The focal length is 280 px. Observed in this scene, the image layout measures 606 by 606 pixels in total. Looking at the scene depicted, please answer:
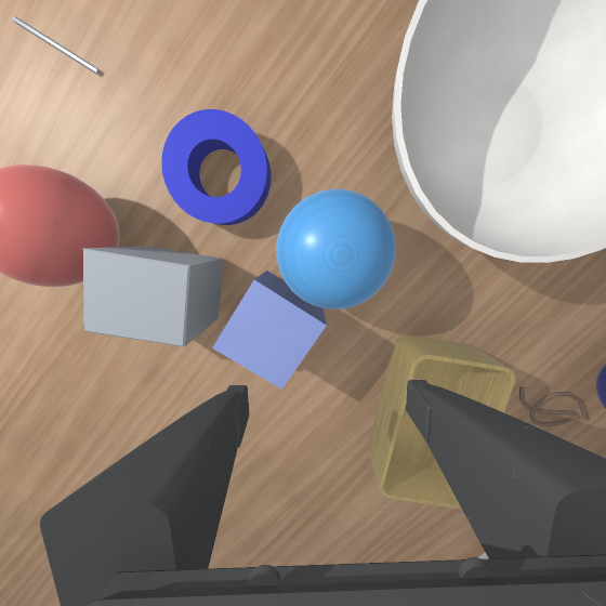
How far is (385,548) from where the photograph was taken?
250mm

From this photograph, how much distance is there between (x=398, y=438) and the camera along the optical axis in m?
0.22

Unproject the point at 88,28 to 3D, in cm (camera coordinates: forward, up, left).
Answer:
(16.8, 16.5, 12.9)

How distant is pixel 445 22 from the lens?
0.461ft

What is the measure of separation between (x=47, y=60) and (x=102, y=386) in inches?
8.69

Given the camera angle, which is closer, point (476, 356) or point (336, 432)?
point (476, 356)

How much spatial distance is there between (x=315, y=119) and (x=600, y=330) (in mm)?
249

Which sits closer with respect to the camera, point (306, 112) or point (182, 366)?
point (306, 112)

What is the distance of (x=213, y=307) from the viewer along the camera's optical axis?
0.19 meters

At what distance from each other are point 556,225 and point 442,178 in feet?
0.23

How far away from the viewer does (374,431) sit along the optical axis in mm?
216

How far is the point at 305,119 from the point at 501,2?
11.3cm

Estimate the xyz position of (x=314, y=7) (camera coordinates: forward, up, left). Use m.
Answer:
(0.163, 0.173, -0.007)

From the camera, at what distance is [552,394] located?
0.21 m

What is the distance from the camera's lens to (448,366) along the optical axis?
0.680ft

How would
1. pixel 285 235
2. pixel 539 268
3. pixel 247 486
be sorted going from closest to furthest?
pixel 285 235 → pixel 539 268 → pixel 247 486

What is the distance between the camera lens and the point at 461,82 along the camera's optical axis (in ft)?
0.54
